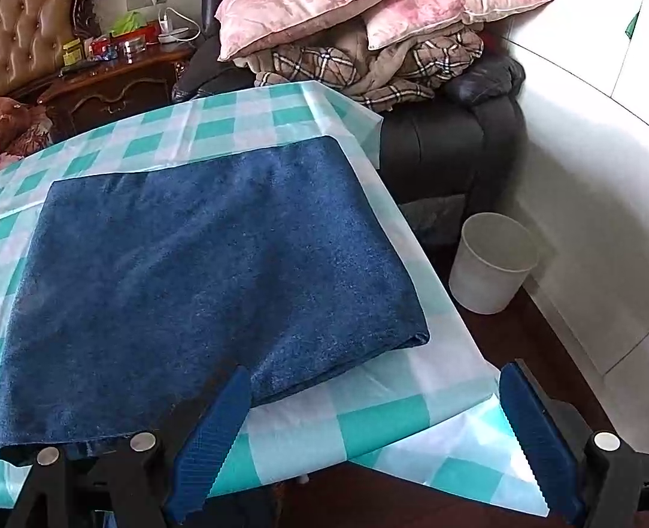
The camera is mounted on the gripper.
From where the camera is, is the point at (491, 430) the more distant one compared to the point at (490, 339)?
Answer: No
Distance of the point at (522, 468) relative to the point at (491, 430)? Measure in m. Answer in a sentence.
Answer: The point at (491, 430) and the point at (522, 468) are 0.061 m apart.
Answer this for the image: the point at (522, 468) closer to the camera than the point at (269, 447)?
Answer: No
What's the camera's distance to the point at (534, 323)? Measure in m. Answer in a sentence.
Answer: The z-distance from the camera to the point at (534, 323) is 0.978 m.
